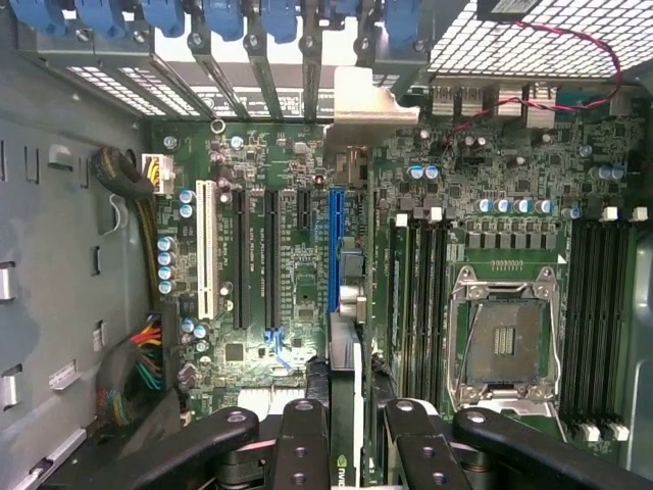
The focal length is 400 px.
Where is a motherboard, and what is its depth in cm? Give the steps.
Position in the image: (472, 249)
Edge pixels: (162, 292), (628, 287)
Size in pixels = sqrt((628 - 162)^2 + (292 - 287)^2) = 466 px
Physical size: about 31.0 cm
Distance from the camera = focal length * physical size / size in pixels = 400 * 31.0 / 466 = 26.6 cm
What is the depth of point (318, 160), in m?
0.257
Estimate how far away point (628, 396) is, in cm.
27.6
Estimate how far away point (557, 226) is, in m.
0.267
